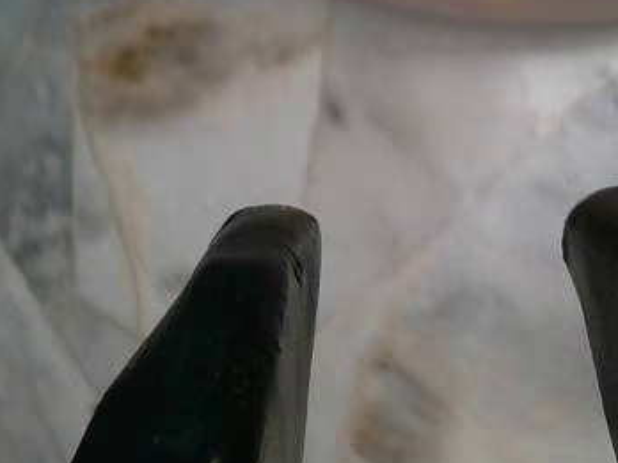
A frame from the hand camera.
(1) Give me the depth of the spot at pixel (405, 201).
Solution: 66.1 cm
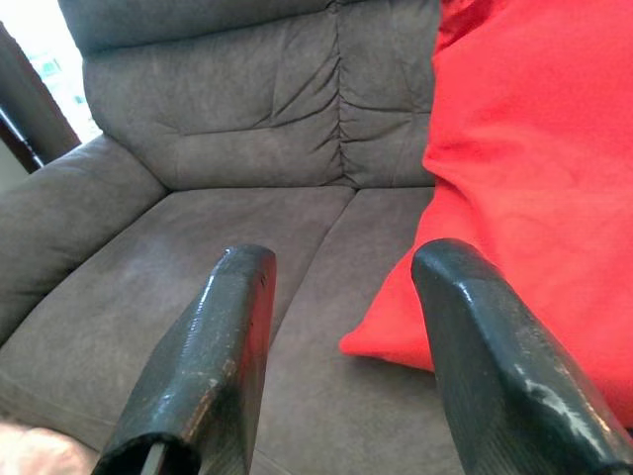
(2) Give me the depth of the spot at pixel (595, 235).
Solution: 33.8 cm
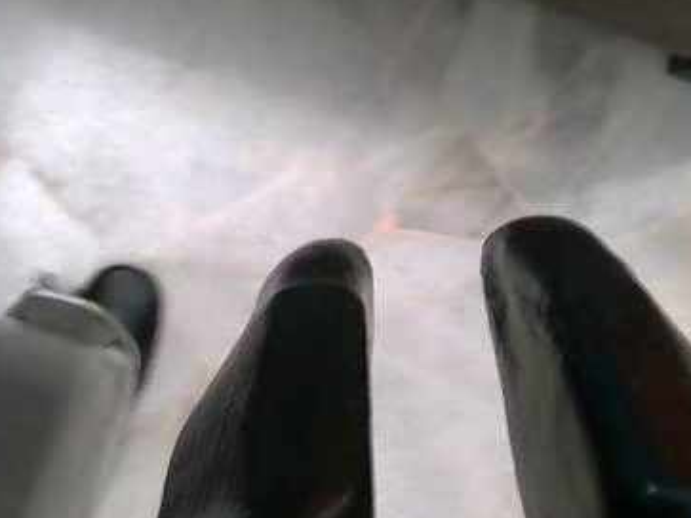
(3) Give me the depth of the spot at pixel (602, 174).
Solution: 67.8 cm
